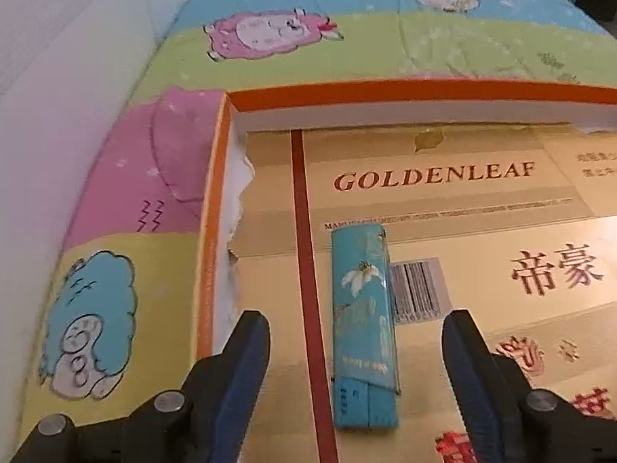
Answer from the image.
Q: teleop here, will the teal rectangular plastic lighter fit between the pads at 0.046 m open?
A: yes
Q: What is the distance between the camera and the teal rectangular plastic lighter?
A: ~0.139 m
